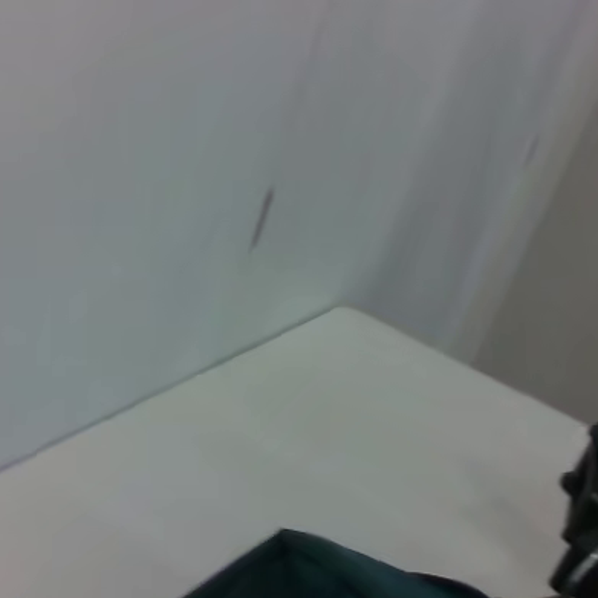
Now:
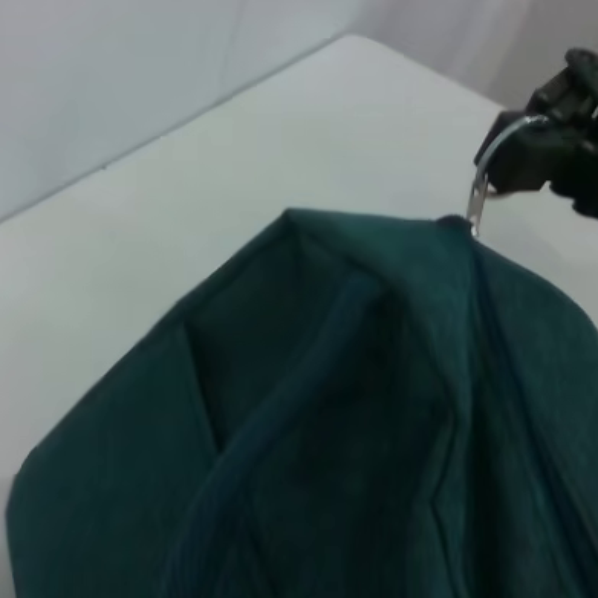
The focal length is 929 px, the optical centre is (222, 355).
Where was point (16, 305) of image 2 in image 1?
[17, 545]
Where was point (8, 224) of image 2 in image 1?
[16, 468]
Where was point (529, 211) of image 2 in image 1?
[514, 471]
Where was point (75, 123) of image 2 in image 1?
[86, 377]
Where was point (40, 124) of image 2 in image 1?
[54, 377]
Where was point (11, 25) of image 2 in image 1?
[36, 292]
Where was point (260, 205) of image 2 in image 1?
[256, 456]
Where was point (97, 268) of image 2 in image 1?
[97, 511]
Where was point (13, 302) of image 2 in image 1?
[14, 542]
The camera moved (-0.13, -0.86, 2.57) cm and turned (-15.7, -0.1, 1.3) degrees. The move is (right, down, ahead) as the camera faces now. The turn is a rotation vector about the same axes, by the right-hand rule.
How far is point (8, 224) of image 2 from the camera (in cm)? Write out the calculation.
Same point in image 1: (16, 468)
Lens distortion: small
Corrected for the turn = (16, 468) rotated by (15.7, 0.1, -1.3) degrees = (17, 216)
Shift in x = 17 - 8 = 9 px, too small to triangulate
Depth by eye ≈ 51.8 cm
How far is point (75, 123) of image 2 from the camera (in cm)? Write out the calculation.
Same point in image 1: (86, 377)
Lens distortion: small
Corrected for the turn = (86, 377) rotated by (15.7, 0.1, -1.3) degrees = (81, 121)
Shift in x = 81 - 75 = 6 px, too small to triangulate
Depth by eye ≈ 52.6 cm
